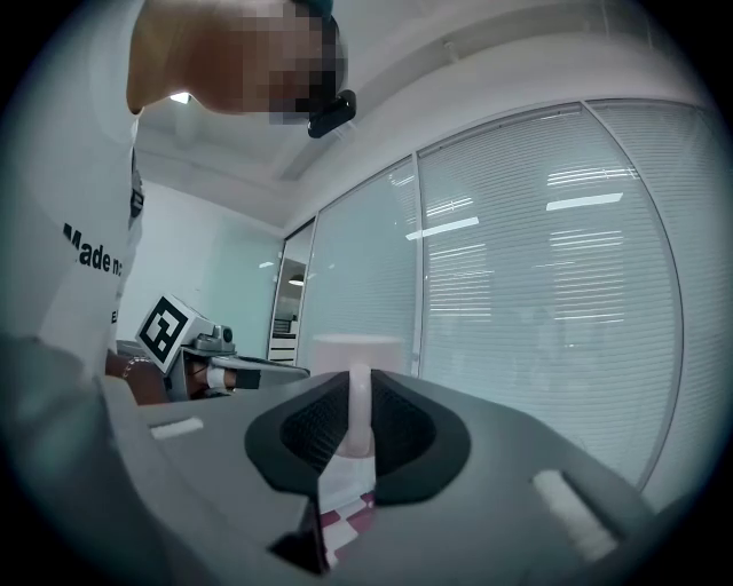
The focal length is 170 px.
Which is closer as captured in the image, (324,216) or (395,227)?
(395,227)

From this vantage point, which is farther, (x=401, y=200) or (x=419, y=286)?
(x=401, y=200)

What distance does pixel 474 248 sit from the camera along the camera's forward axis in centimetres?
71.0

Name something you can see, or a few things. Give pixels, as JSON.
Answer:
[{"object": "thin upright handle", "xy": [357, 401]}]

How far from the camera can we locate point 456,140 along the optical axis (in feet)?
2.794

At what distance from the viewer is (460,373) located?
24.88 inches

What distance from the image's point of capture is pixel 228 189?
2018 millimetres

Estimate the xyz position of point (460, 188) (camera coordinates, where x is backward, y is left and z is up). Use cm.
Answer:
(-80.0, -51.3, 55.8)

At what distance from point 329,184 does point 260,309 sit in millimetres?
1971

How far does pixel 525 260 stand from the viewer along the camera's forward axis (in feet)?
1.810

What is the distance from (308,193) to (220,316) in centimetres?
210.7

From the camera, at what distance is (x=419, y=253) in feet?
2.979

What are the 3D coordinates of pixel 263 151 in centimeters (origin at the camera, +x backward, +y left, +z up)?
(-209.8, 166.8, 223.9)

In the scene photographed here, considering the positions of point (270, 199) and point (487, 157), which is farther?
point (270, 199)

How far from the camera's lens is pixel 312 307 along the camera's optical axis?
1560 mm

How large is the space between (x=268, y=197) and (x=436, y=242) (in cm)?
291.7

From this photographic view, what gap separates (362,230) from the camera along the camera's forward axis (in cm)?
126.9

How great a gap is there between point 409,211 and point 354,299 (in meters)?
0.677
